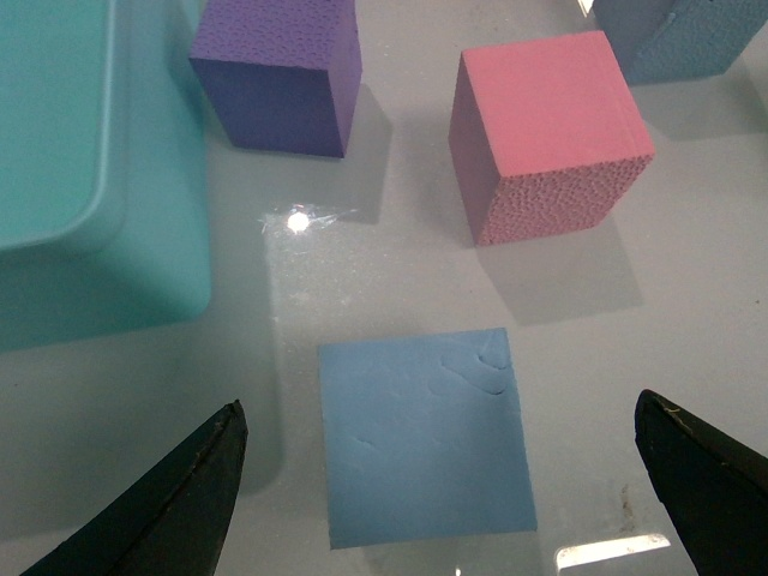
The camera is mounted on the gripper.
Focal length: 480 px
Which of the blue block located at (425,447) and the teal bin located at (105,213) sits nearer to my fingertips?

The blue block

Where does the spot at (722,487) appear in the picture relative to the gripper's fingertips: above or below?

Below

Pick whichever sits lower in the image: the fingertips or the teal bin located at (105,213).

The fingertips

